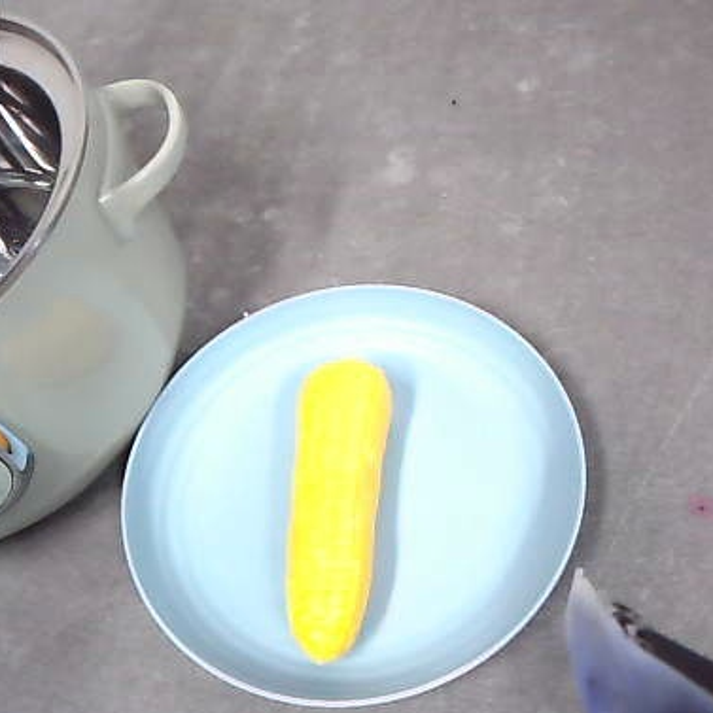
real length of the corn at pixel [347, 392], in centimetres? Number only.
13.1

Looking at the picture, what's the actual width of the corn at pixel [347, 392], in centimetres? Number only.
3.4

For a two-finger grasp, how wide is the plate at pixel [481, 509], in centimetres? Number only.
19.7

